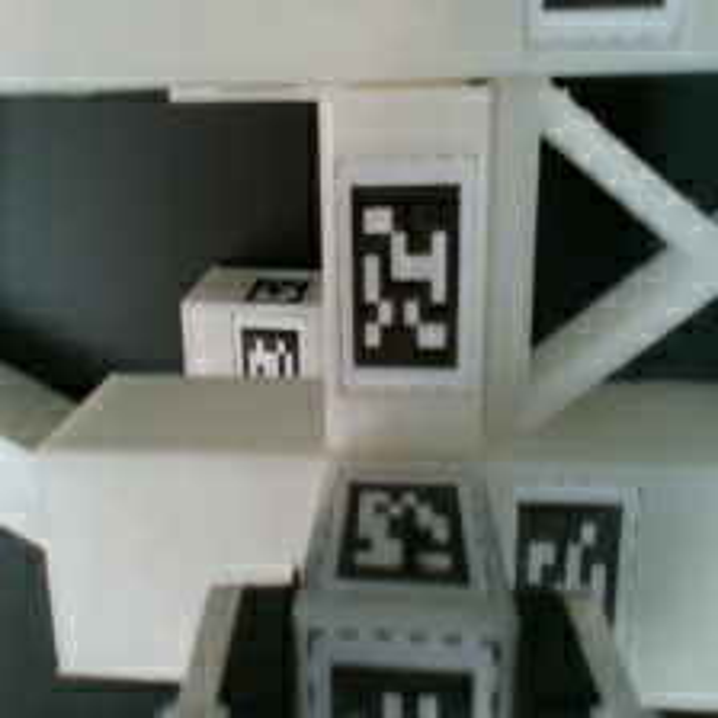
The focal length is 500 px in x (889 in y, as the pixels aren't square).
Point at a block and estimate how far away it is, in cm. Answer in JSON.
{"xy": [405, 607], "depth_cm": 6.6}
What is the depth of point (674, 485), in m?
0.087
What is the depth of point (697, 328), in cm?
18.7
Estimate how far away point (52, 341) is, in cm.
20.9
